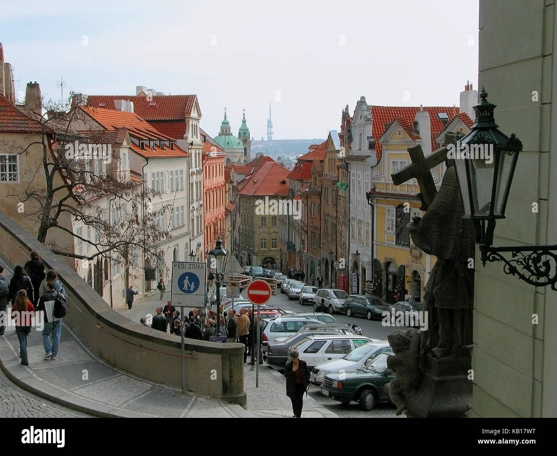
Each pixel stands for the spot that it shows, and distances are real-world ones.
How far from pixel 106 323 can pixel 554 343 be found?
27.1 feet

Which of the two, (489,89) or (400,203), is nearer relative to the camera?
(489,89)

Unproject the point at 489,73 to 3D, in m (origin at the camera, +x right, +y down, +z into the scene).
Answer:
(1.79, -1.31, 6.88)

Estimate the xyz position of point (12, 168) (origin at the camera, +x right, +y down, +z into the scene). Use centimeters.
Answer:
(-888, -198, 2709)

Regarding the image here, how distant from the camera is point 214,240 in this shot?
260 ft

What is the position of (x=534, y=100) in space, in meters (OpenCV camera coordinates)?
(1.91, -0.95, 6.06)

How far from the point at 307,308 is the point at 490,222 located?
1649 inches

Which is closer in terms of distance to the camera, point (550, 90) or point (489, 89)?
point (550, 90)

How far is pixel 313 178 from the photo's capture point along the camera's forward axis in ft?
246

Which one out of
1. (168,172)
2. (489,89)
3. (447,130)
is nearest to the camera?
(489,89)

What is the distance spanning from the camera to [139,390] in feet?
37.7

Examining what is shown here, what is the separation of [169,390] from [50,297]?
7.27 feet

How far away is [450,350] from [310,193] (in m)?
66.8

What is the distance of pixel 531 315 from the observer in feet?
19.9

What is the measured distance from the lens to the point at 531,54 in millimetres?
6113

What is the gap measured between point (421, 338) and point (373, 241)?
42.3 m

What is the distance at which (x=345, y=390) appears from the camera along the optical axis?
634 inches

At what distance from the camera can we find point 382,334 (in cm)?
3300

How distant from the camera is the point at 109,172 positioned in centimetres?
3822

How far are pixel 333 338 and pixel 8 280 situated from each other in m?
8.70

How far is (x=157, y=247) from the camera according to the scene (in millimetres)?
25609
